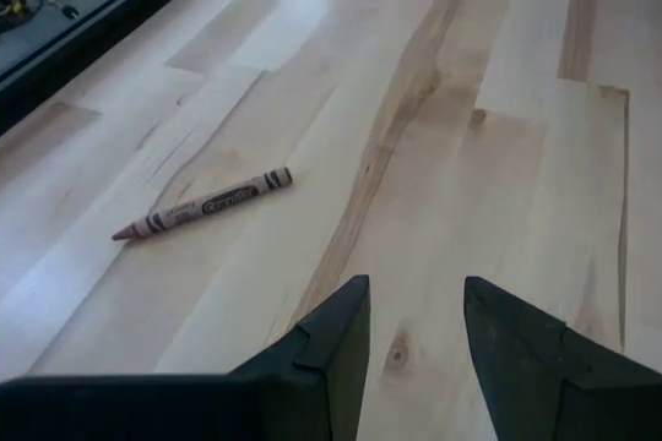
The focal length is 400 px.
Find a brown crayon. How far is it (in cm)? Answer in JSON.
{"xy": [164, 219], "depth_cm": 19.7}
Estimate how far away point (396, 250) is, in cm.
18.6
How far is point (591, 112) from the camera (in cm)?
23.3
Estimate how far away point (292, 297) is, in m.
0.176
